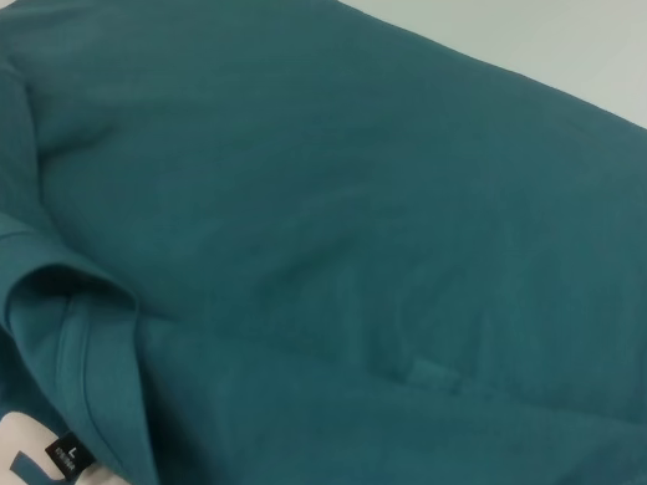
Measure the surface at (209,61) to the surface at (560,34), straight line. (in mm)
They're about 231 mm apart.
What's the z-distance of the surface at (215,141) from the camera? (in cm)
43.5 cm from the camera.
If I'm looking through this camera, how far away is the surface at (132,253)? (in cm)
37.8 cm.
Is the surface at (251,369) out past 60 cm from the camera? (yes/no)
No
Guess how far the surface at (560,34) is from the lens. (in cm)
50.7 cm or so.
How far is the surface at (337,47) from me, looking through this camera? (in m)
That's 0.495 m.
